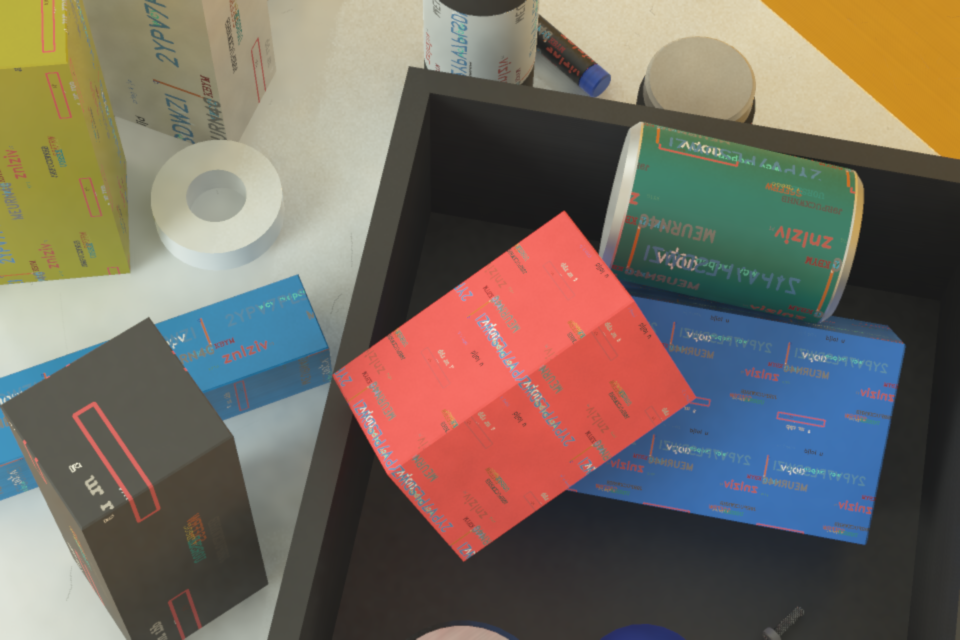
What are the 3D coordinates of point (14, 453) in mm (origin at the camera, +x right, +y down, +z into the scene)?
(-225, 65, 973)

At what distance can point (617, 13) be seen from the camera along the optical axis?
1.143 metres

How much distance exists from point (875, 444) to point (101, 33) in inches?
17.34

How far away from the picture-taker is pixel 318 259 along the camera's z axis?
1069 millimetres

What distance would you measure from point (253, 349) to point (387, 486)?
0.314ft

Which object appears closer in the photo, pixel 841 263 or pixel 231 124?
pixel 841 263

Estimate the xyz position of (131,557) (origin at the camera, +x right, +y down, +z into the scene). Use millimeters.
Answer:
(-148, 101, 855)

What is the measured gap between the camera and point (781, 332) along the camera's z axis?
929 millimetres

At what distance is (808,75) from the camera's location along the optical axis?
3.694 feet

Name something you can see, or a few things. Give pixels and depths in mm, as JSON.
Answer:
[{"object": "box", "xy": [512, 387], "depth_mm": 835}, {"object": "bolt", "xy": [782, 625], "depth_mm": 972}]

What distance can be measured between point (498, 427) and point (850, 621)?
0.793 ft

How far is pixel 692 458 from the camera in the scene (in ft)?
3.083

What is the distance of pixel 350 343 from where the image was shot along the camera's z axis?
35.98 inches

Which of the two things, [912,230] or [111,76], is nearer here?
[912,230]

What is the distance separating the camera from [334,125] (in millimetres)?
1106

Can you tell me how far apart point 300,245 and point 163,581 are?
0.781ft

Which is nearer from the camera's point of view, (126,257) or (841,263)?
(841,263)

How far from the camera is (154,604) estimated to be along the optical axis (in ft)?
2.999
